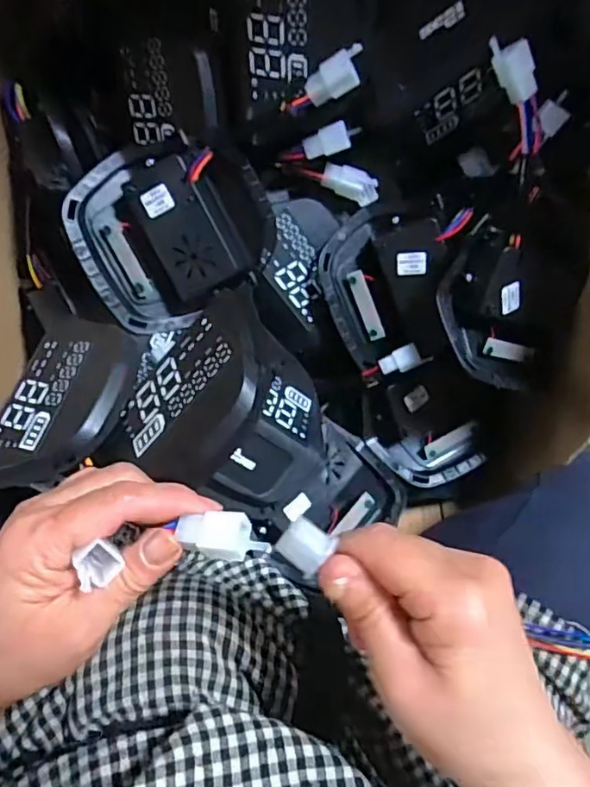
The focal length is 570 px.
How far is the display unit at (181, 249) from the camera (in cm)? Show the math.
Edges: (91, 287), (251, 166)
Real span ≈ 14.1 cm
Span in pixels = √((251 - 91)² + (287 - 166)²) = 201 px
Depth = focal length · real span / span in pixels = 570 · 14.1 / 201 = 40.0 cm
